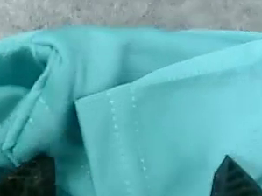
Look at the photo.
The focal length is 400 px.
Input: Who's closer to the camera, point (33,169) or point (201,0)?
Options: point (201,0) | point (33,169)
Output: point (33,169)
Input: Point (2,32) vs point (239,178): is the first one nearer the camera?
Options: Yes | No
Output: No
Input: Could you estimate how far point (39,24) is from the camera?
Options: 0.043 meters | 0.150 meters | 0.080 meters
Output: 0.150 meters
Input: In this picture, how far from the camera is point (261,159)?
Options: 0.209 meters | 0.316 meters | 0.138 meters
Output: 0.138 meters
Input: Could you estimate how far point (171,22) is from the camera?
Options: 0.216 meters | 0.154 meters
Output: 0.154 meters
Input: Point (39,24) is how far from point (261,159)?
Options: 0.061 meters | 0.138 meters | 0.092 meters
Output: 0.092 meters
